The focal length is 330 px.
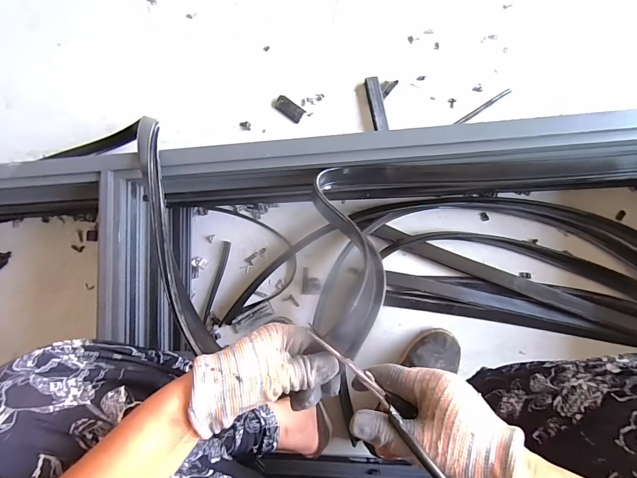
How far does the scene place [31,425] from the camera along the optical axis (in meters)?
0.278

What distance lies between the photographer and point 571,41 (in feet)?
2.137

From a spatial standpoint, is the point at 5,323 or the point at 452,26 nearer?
the point at 452,26

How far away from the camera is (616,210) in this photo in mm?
635

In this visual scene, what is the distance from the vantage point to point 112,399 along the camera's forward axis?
1.041 feet

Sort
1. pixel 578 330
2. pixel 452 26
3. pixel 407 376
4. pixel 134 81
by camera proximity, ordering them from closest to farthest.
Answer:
1. pixel 407 376
2. pixel 578 330
3. pixel 452 26
4. pixel 134 81

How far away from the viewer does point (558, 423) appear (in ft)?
1.082

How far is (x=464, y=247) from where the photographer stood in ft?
2.105

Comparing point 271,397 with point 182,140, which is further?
point 182,140

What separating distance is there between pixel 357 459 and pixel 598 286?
0.555 m

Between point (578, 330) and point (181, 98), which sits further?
point (181, 98)

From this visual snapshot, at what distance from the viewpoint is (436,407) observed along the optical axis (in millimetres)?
264

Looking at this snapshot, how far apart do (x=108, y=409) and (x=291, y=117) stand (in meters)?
0.590

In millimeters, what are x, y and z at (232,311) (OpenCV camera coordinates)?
(-174, 147, 680)

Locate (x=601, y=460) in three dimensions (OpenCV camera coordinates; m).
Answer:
(0.233, 0.182, 0.277)

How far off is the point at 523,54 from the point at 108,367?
0.870 metres

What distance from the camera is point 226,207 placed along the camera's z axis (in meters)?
0.717

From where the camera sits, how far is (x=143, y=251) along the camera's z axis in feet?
1.835

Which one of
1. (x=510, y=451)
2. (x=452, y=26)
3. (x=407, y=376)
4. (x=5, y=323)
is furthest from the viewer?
(x=5, y=323)

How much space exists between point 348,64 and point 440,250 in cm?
43.7

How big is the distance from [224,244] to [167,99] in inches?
17.39

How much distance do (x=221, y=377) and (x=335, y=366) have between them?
92 millimetres

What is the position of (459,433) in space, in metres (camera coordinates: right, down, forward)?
(0.105, 0.145, 0.250)
